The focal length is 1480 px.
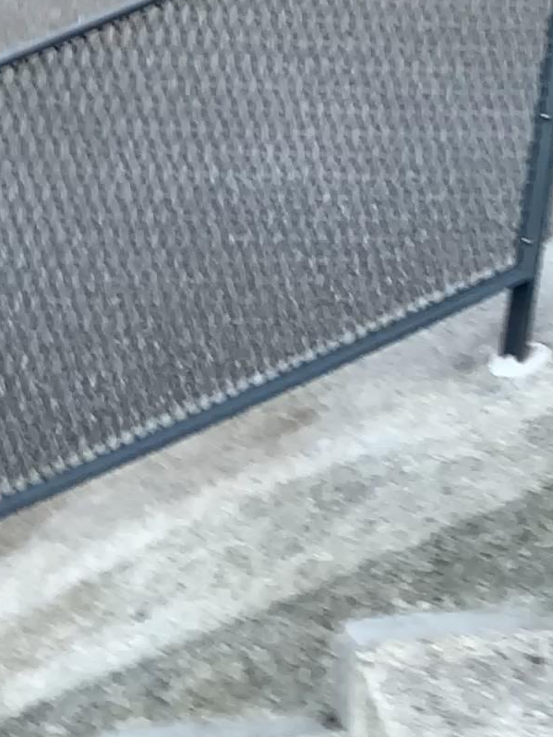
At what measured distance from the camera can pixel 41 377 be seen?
80.6 inches

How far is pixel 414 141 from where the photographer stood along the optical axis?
6.59 ft

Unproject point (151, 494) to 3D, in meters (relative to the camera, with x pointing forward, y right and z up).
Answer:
(2.25, -0.19, -0.18)

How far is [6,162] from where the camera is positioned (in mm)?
1916

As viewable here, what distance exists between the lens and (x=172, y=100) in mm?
1917

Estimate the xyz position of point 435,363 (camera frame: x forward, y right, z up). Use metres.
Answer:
(2.32, 0.25, 0.01)

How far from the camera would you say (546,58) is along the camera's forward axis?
6.54 feet

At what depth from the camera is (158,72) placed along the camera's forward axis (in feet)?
6.23

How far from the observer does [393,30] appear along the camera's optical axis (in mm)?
1934

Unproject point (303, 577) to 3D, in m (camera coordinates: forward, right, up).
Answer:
(2.01, 0.04, -0.27)

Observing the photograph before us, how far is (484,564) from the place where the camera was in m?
1.98

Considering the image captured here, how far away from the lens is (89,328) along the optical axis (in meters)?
2.03
